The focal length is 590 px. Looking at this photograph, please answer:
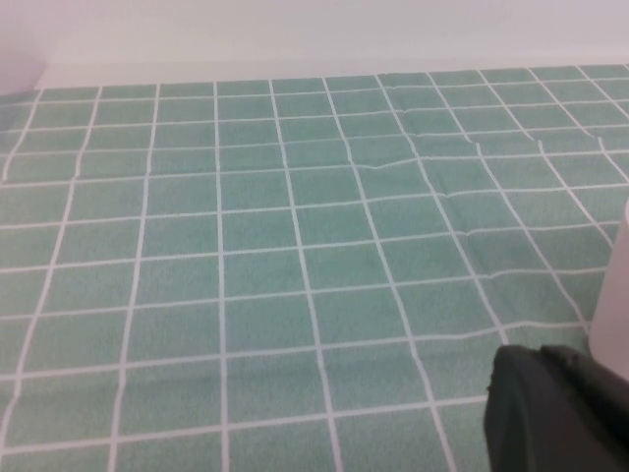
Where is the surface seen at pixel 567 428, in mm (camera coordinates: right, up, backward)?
(35, -25, -82)

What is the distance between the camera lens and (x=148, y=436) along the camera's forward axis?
0.258 metres

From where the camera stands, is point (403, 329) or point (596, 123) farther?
point (596, 123)

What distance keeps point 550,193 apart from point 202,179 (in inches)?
9.40

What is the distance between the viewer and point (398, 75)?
1.824ft

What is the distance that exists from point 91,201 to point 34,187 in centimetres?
4.4

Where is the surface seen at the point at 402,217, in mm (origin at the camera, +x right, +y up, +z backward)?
(60, 17, -381)

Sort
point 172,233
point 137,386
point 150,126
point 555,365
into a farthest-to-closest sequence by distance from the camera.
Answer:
point 150,126 > point 172,233 > point 137,386 > point 555,365

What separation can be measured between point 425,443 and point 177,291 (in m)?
0.152

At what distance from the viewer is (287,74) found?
550 mm

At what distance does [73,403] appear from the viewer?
0.270 m

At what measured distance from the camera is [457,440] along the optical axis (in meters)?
0.259

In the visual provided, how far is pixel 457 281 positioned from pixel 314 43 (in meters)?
0.313

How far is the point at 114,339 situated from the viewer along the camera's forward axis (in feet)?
0.980

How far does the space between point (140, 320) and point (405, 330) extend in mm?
137

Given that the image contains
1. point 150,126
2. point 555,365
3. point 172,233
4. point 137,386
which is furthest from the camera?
point 150,126

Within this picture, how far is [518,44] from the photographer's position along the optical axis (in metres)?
0.580

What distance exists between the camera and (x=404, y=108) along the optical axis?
503 millimetres

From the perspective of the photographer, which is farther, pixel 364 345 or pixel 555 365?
pixel 364 345

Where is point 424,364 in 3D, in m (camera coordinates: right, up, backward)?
(0.056, -0.058, -0.290)

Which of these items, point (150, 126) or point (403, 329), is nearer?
point (403, 329)

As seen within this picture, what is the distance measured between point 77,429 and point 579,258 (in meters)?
0.287

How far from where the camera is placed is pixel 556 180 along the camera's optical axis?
42.3 cm
